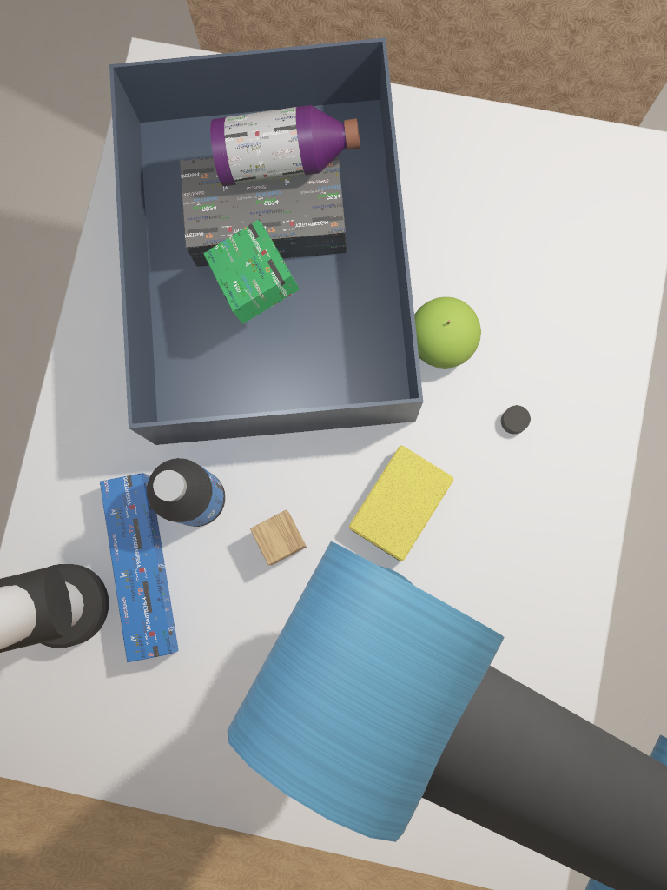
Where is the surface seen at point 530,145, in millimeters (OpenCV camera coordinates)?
(235, -358, 1040)

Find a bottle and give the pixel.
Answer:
(278, 143)

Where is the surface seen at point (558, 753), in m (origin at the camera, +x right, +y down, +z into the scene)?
(0.121, 0.165, 0.465)

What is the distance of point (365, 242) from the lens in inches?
40.37

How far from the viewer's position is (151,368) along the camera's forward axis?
3.268 feet

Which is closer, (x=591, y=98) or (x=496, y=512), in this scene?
(x=496, y=512)

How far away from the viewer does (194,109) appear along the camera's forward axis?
1.04 metres

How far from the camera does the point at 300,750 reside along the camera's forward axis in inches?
16.03

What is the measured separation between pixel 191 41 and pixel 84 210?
1.616ft

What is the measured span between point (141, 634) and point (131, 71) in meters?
0.61

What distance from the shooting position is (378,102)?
3.445 ft

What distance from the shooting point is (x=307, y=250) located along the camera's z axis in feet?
3.30

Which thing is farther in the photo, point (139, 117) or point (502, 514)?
point (139, 117)

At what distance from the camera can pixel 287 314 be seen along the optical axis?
1.02m

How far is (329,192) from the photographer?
3.164 ft

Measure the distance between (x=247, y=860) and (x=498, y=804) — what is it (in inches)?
19.32

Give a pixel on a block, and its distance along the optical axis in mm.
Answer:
[278,537], 938 mm

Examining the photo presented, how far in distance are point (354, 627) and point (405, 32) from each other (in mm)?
1082

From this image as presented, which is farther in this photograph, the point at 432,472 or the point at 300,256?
the point at 300,256
